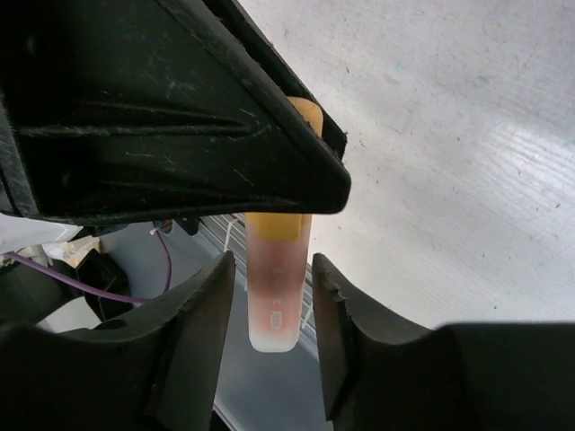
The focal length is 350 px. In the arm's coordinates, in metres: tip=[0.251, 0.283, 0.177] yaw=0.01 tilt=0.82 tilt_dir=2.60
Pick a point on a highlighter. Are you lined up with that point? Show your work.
Highlighter: at (276, 237)
Where the gripper would land if lowered straight down: (428, 166)
Gap right in the image ≈ 0.017 m, ignoring height (the point only appears left of the landing spot because of the viewpoint)
Gap up in the image ≈ 0.025 m, ignoring height (the point only appears below the landing spot because of the viewpoint)
Image right, in the arm's axes = (cos(yaw), sin(yaw)) = (cos(0.01), sin(0.01)) = (1.000, 0.010)
Image up, in the arm's axes = (-sin(yaw), cos(yaw)) = (-0.010, 1.000)
Move = gap right · image right + gap up · image up = 0.017 · (1.000, 0.010) + 0.025 · (-0.010, 1.000) = (0.017, 0.025) m
Target = tip + move = (0.251, 0.283) + (0.017, 0.025) = (0.268, 0.308) m
Length of the move = √(0.017² + 0.025²) = 0.030 m
Lined up (within 0.02 m)? 0.030 ≥ 0.02, so no
